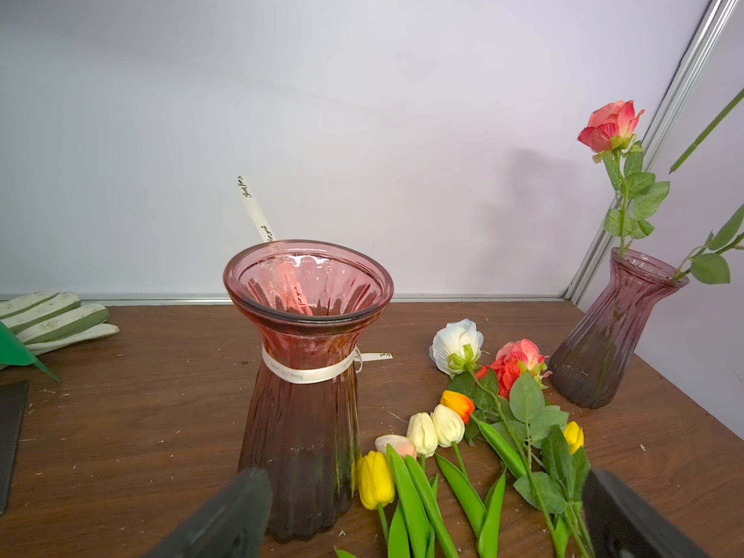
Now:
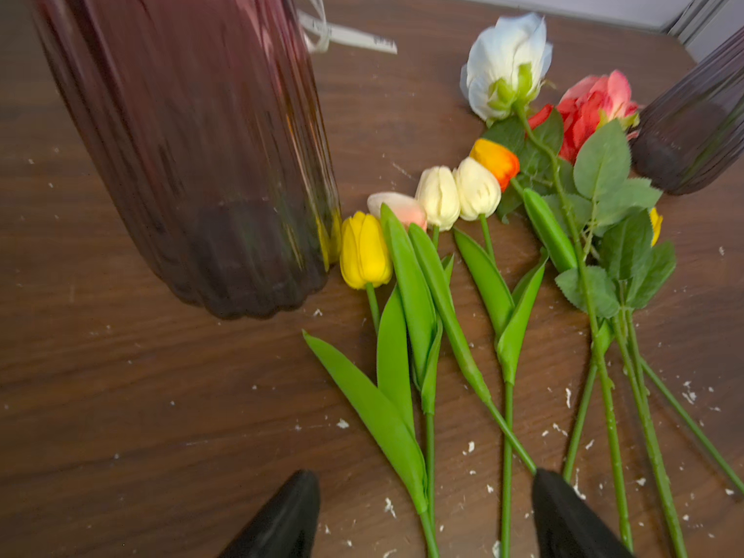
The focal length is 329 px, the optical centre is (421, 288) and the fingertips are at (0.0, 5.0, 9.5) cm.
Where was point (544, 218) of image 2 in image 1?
[495, 440]
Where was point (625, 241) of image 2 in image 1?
[553, 450]
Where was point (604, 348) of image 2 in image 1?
[564, 541]
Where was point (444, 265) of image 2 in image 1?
[431, 483]
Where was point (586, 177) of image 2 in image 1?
[518, 408]
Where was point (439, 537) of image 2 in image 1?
out of view
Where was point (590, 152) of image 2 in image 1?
[517, 392]
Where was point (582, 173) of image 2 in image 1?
[515, 405]
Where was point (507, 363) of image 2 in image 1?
out of view
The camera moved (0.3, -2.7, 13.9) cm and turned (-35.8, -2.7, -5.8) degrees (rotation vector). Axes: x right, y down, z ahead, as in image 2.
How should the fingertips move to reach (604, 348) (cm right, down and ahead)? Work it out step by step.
In image 1: (564, 541)
Lens distortion: small, but non-square pixels can throw off triangulation
Estimated depth ≈ 25.5 cm
Right of the camera ≈ 14.2 cm
Down from the camera ≈ 4.3 cm
Offset = (right, down, depth) − fingertips = (14.2, 4.3, 25.5) − (0.0, 5.0, 9.5) = (14.2, -0.7, 16.0) cm
Between the fingers? no
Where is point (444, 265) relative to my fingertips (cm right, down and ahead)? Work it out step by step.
In image 1: (431, 483)
Lens distortion: small
Without the rotation = (431, 483) rotated by (35.8, 2.7, 5.8) degrees = (437, 260)
Parallax in x = 437 − 444 = -7 px, too small to triangulate
Estimated depth ≈ 22.9 cm
Right of the camera = (x − centre x) × depth ÷ focal length = (444 − 421) × 22.9 ÷ 329 = 1.6 cm
Down from the camera = (y − centre y) × depth ÷ focal length = (265 − 288) × 22.9 ÷ 329 = -1.6 cm
Offset = (right, down, depth) − fingertips = (1.6, -1.6, 22.9) − (0.0, 5.0, 9.5) = (1.6, -6.6, 13.4) cm
Between the fingers? no
